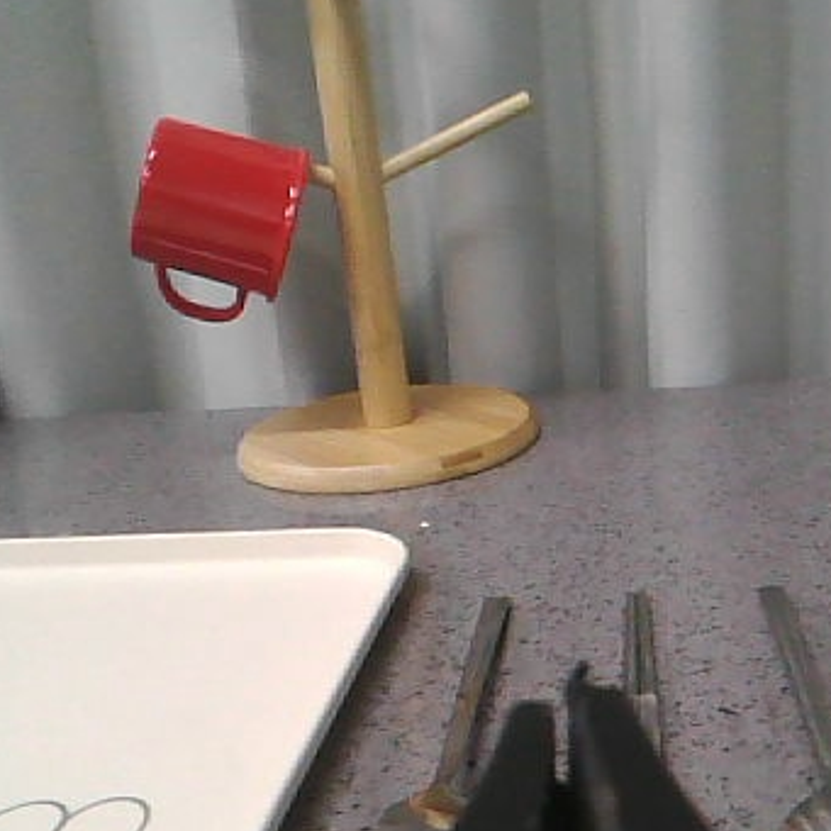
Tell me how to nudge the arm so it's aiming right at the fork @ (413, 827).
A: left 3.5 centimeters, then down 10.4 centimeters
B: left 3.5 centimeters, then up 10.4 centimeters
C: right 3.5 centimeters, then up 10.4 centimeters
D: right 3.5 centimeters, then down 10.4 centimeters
A
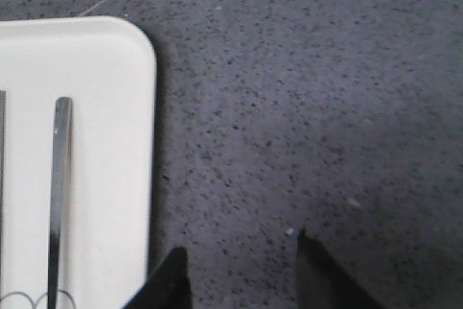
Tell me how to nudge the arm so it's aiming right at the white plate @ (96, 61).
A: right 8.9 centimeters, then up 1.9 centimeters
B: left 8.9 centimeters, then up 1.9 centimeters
B
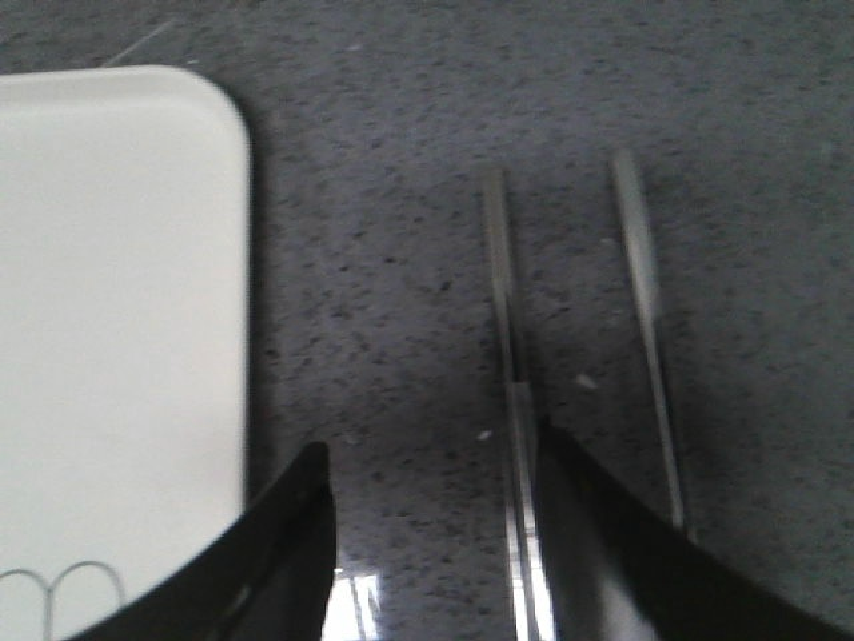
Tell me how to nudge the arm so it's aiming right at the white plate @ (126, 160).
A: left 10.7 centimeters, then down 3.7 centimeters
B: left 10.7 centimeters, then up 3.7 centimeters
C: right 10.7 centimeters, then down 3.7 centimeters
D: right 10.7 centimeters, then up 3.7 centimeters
B
